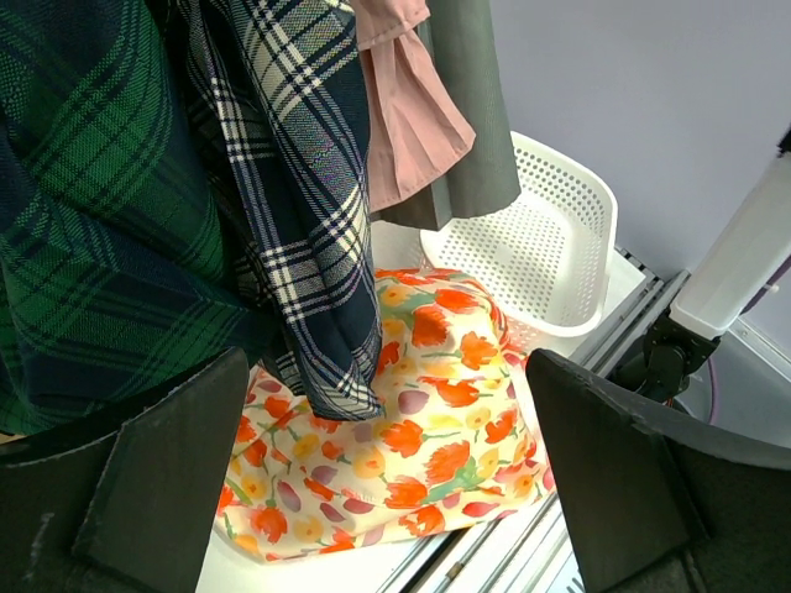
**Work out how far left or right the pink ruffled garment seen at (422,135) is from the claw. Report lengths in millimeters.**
right: 17

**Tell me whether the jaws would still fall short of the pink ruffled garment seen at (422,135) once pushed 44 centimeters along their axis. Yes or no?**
No

